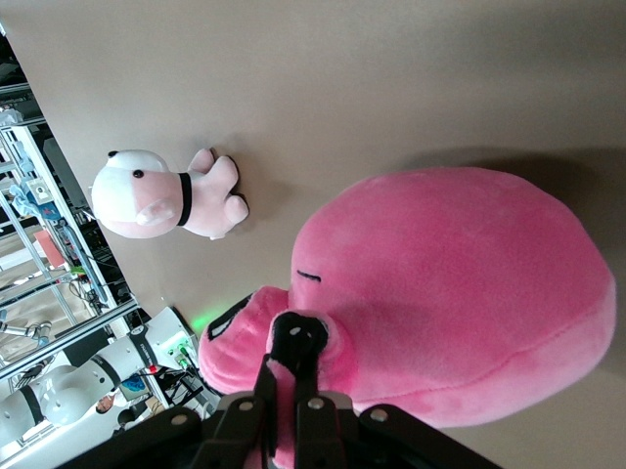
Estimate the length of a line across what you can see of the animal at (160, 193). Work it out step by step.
True size ≈ 18.5 cm
Edges: (91, 193), (239, 193)
Size in pixels = 239 - 91 = 148 px
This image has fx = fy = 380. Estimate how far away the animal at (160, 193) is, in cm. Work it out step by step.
Depth = focal length × true size / size in pixels = 380 × 18.5 / 148 = 47.5 cm
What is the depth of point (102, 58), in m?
0.713
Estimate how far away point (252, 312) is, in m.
0.183
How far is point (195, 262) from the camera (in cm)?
83.1
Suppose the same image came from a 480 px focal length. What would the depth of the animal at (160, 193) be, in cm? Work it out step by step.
Depth = focal length × true size / size in pixels = 480 × 18.5 / 148 = 60.0 cm
